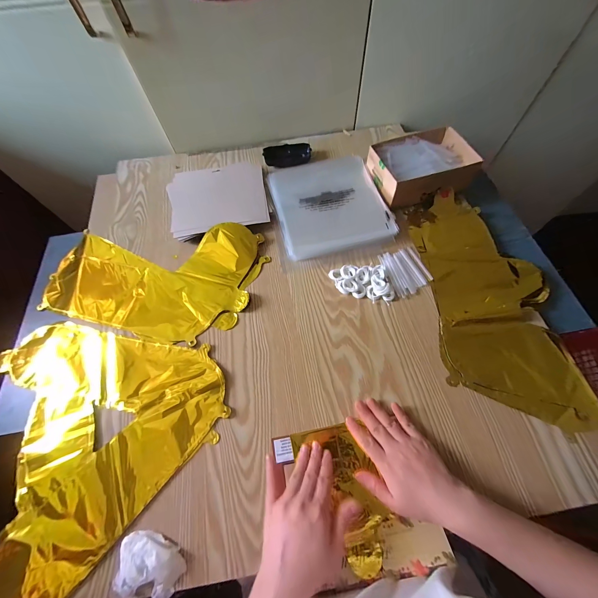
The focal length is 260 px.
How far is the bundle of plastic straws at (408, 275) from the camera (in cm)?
48.4
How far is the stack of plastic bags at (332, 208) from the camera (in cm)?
55.2
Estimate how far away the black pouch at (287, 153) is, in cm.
63.6
